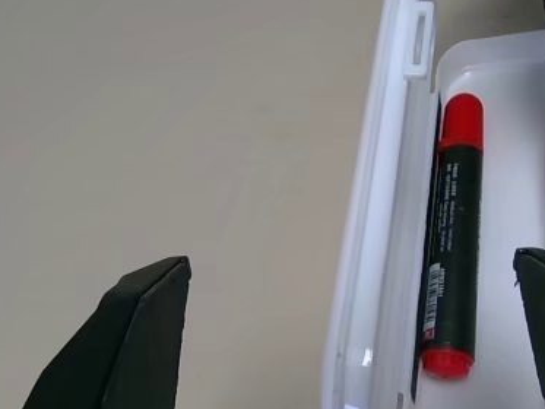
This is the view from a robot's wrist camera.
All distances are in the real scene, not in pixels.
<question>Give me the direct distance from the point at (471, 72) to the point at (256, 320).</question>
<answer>around 15.3 centimetres</answer>
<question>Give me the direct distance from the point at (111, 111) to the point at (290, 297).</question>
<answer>around 18.8 centimetres</answer>
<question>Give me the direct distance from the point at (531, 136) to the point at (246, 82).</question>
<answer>around 16.0 centimetres</answer>
